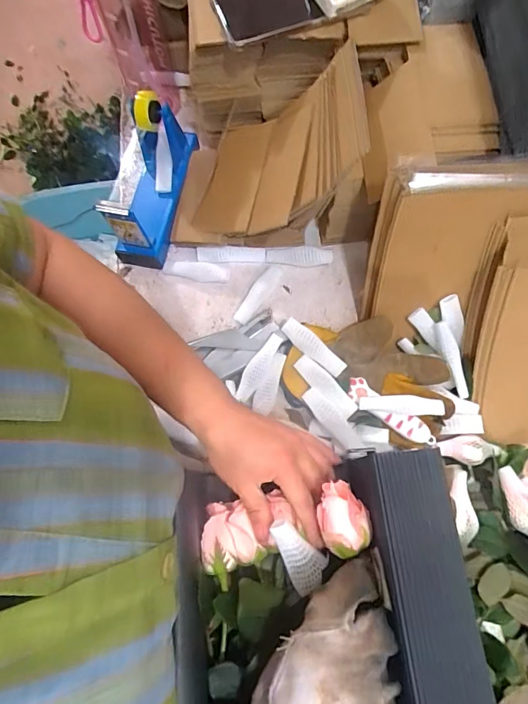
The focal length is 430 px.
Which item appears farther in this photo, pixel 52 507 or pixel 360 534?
pixel 360 534

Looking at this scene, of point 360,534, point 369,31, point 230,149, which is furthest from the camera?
point 230,149

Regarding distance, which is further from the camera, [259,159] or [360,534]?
[259,159]

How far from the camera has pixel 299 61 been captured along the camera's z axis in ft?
1.674

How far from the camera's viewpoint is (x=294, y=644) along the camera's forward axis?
0.296 meters

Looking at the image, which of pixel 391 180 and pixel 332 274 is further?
pixel 332 274

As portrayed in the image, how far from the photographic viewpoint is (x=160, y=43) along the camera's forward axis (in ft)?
2.006

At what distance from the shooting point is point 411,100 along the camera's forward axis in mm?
467

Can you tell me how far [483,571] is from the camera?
1.405ft

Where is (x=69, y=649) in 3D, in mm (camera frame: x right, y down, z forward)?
(-81, 124, 181)

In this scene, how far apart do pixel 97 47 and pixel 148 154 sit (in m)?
1.614

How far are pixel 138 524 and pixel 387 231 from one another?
1.228ft

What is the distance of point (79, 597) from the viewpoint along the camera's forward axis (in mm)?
184

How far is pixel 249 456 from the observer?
36.4 centimetres

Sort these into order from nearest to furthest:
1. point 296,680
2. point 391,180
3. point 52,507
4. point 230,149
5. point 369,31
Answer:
point 52,507 → point 296,680 → point 391,180 → point 369,31 → point 230,149

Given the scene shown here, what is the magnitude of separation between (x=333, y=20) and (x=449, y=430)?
48.6cm

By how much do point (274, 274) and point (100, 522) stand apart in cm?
43.5

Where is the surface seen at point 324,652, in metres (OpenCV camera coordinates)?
(0.039, 0.195, 0.284)

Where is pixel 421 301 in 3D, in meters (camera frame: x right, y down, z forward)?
(0.189, -0.061, 0.511)

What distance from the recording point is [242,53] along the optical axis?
482 millimetres

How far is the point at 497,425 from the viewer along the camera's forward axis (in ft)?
1.711

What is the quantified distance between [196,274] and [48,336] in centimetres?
37.8

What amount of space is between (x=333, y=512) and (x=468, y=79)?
470mm
